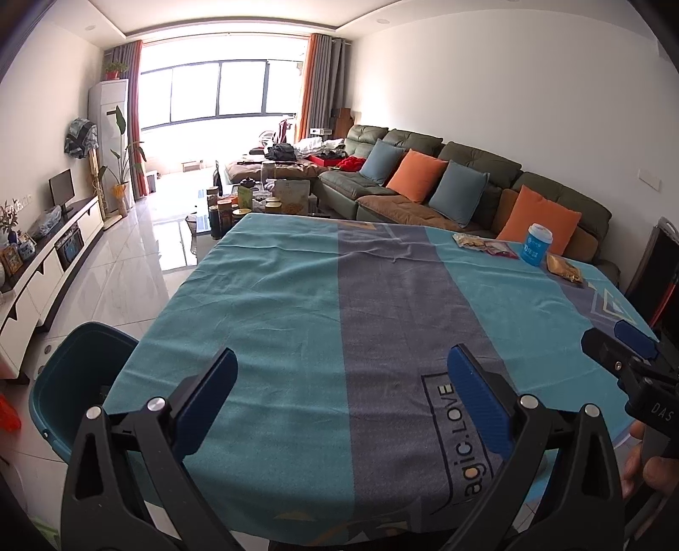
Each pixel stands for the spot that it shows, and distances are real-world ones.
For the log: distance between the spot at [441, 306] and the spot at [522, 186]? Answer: roughly 147 centimeters
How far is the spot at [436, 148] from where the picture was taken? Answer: Around 199 centimeters.
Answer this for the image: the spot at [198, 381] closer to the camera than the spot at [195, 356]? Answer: Yes
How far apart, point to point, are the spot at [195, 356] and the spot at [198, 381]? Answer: Estimated: 15 centimeters.
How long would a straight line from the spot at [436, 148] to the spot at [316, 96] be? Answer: About 229 centimeters apart.
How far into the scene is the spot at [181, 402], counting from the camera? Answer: Close to 6 centimeters.
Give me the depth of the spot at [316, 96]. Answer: Looks like 319 centimeters.
